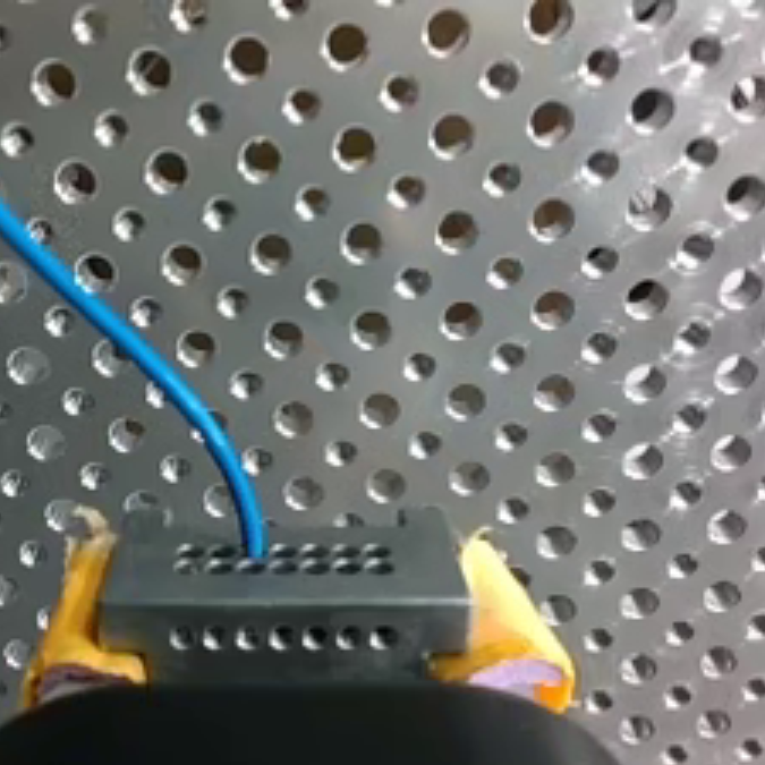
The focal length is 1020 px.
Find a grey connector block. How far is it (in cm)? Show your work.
Location: (328, 613)
Edge pixels: (103, 596), (467, 596)
Size in the image = 467 - 103 = 364 px
Actual size ≈ 3.9 cm
Distance from the camera = focal length × actual size / size in the image = 1020 × 3.9 / 364 = 10.9 cm
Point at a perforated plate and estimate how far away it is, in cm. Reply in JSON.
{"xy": [538, 249], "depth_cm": 22.3}
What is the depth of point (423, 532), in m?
0.121
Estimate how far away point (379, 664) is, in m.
0.112
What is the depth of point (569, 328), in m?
0.230
